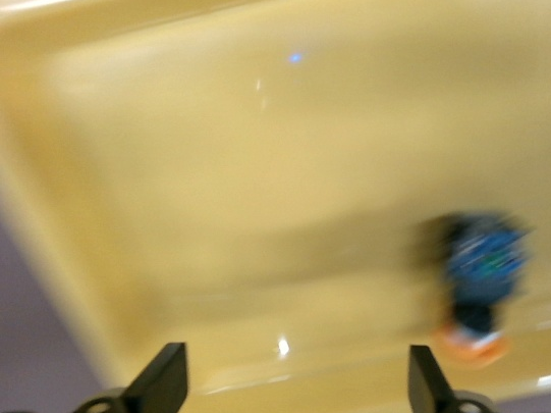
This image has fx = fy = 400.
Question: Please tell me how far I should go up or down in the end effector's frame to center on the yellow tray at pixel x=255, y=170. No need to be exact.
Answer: Shift 8 cm up.

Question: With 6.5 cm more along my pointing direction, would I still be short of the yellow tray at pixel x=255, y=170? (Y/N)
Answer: N.

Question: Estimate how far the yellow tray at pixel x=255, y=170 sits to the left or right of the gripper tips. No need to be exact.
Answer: From here, 3 cm to the left.

